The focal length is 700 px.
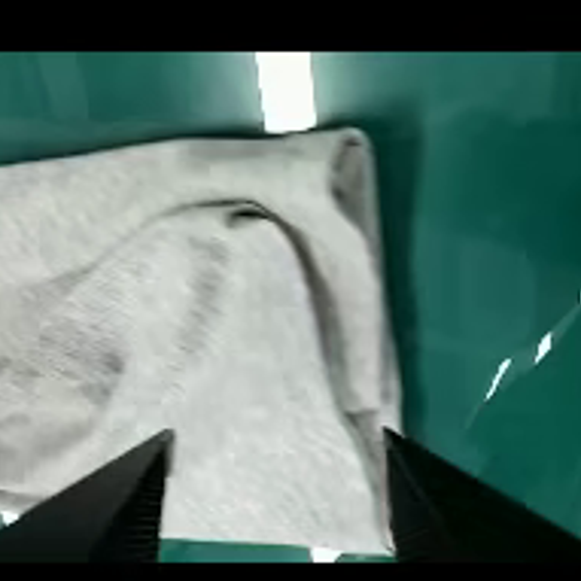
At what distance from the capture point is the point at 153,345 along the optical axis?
0.273 meters

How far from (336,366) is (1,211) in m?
0.147

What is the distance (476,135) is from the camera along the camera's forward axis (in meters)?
0.213

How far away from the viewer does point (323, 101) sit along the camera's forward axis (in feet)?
0.730

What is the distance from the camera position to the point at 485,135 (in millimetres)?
212

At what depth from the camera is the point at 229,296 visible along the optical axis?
0.252 meters

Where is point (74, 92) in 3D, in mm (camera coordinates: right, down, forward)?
(-77, -71, 250)

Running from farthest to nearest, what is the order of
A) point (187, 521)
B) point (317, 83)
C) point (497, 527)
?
point (187, 521) > point (317, 83) > point (497, 527)

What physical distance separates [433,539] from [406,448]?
0.026 meters

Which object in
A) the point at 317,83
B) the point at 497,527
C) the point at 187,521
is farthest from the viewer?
the point at 187,521

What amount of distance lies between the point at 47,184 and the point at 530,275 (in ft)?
0.574

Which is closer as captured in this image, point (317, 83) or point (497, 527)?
point (497, 527)

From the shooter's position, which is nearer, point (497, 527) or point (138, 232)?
point (497, 527)

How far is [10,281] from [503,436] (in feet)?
0.676

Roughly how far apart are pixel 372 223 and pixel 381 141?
0.083 ft

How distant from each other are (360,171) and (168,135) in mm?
70

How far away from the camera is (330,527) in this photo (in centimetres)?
28.1

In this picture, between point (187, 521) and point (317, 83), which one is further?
point (187, 521)

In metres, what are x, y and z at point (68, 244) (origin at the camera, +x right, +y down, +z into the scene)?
(-0.087, -0.018, 0.271)

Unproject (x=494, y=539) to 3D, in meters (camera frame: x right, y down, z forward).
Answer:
(0.031, 0.038, 0.107)

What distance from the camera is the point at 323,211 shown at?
228 millimetres

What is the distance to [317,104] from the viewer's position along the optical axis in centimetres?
22.4

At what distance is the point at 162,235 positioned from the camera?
0.252m
